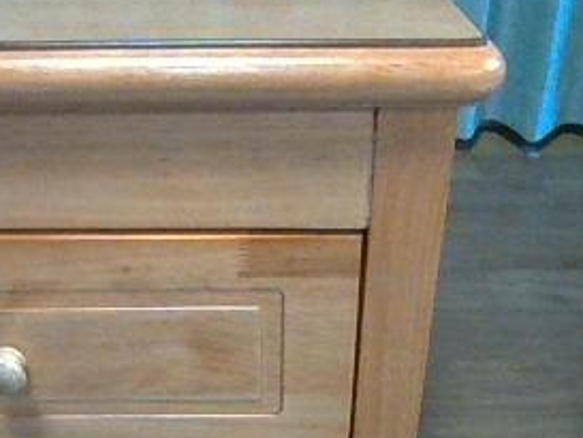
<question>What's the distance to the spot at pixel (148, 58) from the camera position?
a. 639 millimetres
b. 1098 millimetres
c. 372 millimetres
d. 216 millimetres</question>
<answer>c</answer>
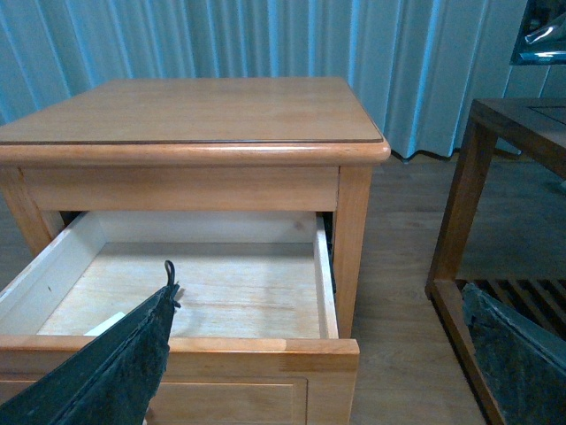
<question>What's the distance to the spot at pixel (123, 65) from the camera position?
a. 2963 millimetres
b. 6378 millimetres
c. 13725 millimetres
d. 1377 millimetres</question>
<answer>d</answer>
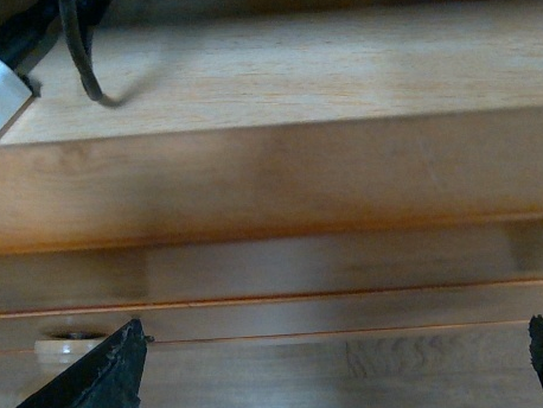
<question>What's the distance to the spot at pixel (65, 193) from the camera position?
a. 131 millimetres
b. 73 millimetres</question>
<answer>b</answer>
